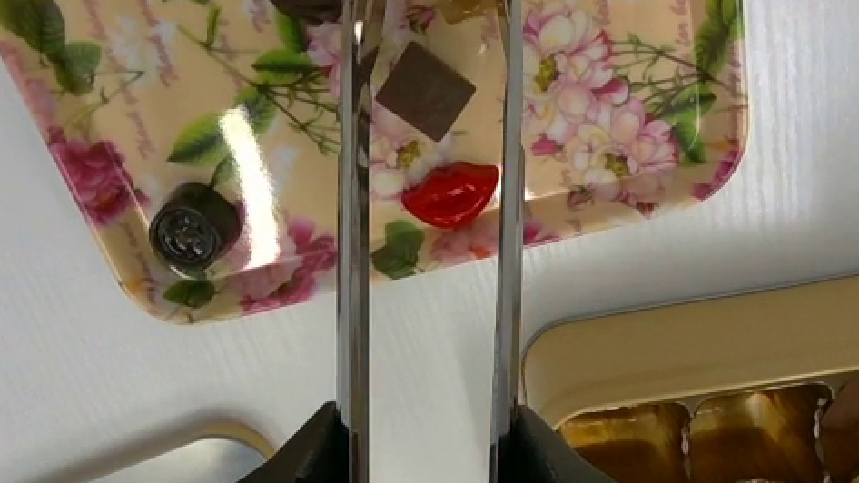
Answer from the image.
right or left: where does the dark square have to go to get to the dark swirl? left
Check this for me: is the dark square wider than 11 mm? Yes
with the dark swirl as reference, is the dark square up or down in the image up
